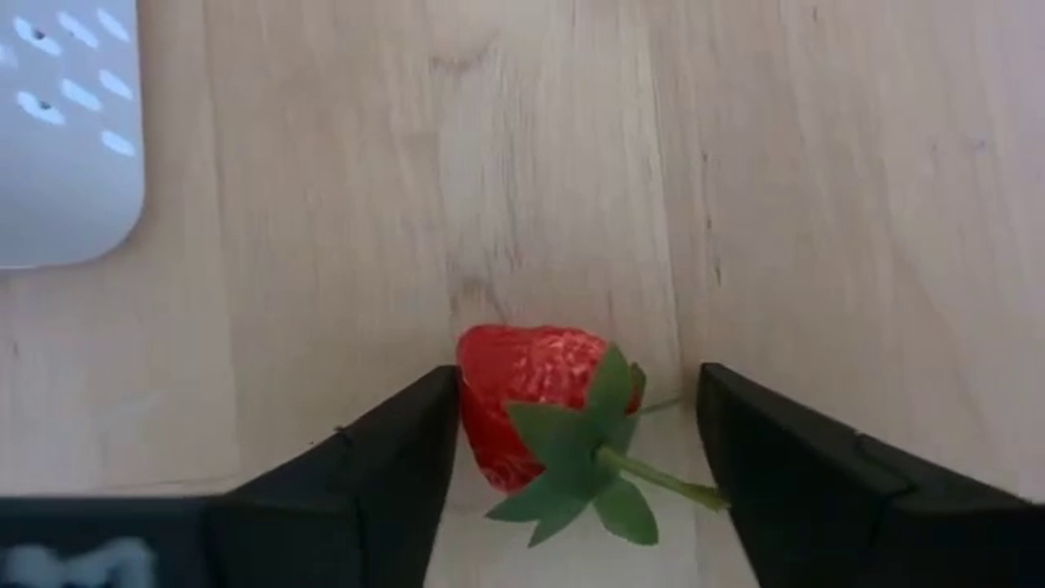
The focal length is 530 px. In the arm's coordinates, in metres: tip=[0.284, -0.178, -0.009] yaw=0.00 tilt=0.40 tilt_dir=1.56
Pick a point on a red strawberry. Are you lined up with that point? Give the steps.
Red strawberry: at (534, 394)
Going straight down, the gripper lands at: (576, 386)
Error right in the image ≈ -0.010 m
Error up in the image ≈ 0.002 m
Image right, in the arm's axes = (cos(yaw), sin(yaw)) = (cos(0.00), sin(0.00)) = (1.000, 0.000)
Image up, in the arm's axes = (-sin(yaw), cos(yaw)) = (0.000, 1.000)
Move = error right × image right + error up × image up = -0.010 × (1.000, 0.000) + 0.002 × (0.000, 1.000) = (-0.010, 0.002) m
Target = tip + move = (0.284, -0.178) + (-0.010, 0.002) = (0.274, -0.176) m
Length of the move = √((-0.010)² + 0.002²) = 0.010 m
Lined up (within 0.02 m)? 0.010 < 0.02, so yes
